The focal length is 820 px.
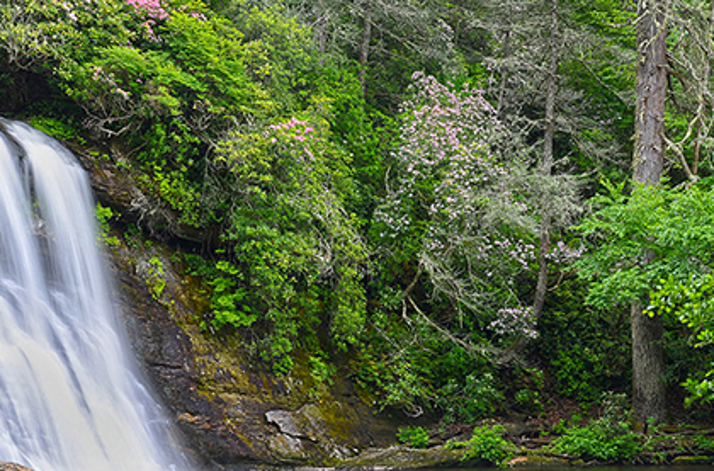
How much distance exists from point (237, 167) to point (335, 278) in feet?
13.0

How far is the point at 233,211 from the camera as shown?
1816 cm

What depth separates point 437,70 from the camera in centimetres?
2671

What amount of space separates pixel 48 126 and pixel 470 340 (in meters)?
11.6

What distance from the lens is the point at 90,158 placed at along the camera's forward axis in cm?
1803

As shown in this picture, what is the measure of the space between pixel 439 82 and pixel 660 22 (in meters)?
6.91

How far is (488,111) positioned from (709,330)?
1743cm

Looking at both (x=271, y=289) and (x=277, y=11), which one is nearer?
(x=271, y=289)

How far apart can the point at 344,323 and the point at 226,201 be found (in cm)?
399

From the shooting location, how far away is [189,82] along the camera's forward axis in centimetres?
1829

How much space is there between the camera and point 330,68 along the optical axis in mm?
23289

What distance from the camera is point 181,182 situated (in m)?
18.4

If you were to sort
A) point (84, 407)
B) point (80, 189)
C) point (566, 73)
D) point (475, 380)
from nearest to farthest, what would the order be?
point (84, 407) < point (80, 189) < point (475, 380) < point (566, 73)

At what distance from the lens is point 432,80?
22701 mm

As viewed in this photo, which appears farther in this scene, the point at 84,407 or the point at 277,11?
the point at 277,11

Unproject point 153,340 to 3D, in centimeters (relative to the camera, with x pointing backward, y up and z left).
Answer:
(-1624, -213, 411)

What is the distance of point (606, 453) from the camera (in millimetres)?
17788

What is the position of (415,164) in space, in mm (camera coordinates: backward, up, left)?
(-21650, 1795, -1473)

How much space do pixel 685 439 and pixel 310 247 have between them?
362 inches

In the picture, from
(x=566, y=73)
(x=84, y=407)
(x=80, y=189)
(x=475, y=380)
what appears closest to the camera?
(x=84, y=407)

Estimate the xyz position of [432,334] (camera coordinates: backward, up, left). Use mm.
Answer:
(-21530, -2603, -1952)

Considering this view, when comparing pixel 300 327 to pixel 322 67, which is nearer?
pixel 300 327

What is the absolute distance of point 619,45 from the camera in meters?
25.3
